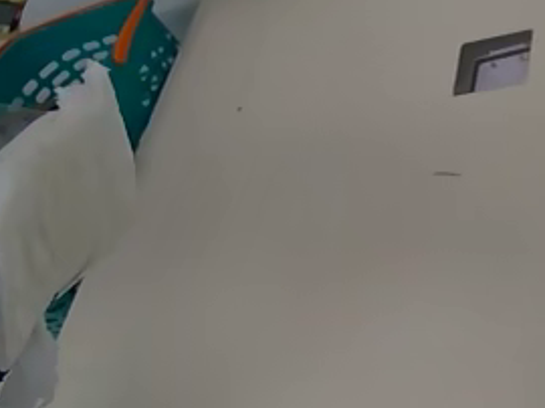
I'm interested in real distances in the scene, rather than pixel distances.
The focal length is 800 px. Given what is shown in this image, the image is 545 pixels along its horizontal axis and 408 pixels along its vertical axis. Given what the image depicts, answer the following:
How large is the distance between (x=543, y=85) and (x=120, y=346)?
1.324 feet

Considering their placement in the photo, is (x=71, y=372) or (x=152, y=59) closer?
(x=71, y=372)

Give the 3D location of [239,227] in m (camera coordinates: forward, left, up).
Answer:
(0.673, 0.025, -0.018)

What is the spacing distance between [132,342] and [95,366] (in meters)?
0.040

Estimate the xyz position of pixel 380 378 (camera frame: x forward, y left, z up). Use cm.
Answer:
(51.7, -7.0, -11.1)

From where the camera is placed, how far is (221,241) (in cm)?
68.0

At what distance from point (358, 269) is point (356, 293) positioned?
19 millimetres

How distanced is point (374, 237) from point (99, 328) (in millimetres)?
278

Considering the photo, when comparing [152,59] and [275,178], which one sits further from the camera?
[152,59]

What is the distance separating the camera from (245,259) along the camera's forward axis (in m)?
0.651

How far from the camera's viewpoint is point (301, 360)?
56.5 centimetres

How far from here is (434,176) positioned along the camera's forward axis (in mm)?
563

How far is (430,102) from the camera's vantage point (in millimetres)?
599

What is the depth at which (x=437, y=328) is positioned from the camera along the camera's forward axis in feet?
1.658

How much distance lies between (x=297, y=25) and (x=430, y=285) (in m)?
0.337

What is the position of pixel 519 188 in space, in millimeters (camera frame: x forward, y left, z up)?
(511, -164, 9)

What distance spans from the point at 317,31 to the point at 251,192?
6.68 inches

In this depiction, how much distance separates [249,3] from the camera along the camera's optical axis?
835 mm

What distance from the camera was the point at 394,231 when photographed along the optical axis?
0.565 m

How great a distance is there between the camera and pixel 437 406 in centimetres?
48.1
